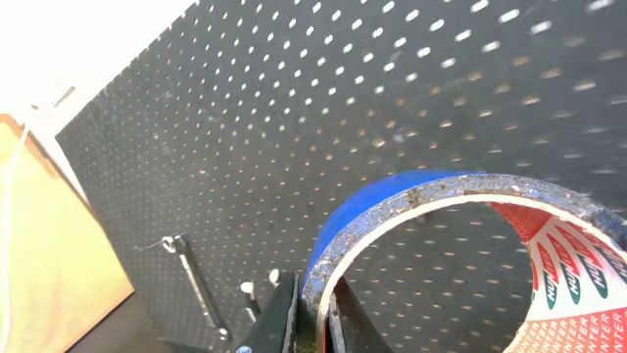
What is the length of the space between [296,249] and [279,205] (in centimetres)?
5.6

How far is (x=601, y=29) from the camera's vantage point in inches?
6.85

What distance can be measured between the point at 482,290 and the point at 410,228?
7.5 cm

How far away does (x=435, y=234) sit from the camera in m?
0.270

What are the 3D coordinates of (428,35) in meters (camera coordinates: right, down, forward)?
(0.080, -0.098, 0.219)

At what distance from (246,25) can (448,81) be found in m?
0.185

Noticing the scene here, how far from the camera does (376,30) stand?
0.235m

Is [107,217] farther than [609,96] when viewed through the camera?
Yes

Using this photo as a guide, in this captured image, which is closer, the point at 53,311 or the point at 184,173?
the point at 184,173

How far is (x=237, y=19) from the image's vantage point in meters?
0.295

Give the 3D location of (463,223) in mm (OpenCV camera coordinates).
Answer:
(120, 34, 253)

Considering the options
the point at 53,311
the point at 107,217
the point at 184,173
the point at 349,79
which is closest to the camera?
the point at 349,79

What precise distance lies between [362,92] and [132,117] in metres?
0.348

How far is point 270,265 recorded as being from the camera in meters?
0.410

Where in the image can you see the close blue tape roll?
(392,210)

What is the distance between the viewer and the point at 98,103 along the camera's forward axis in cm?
48.3

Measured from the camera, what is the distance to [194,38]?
0.334 metres

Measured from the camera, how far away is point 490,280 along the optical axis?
25.8 centimetres
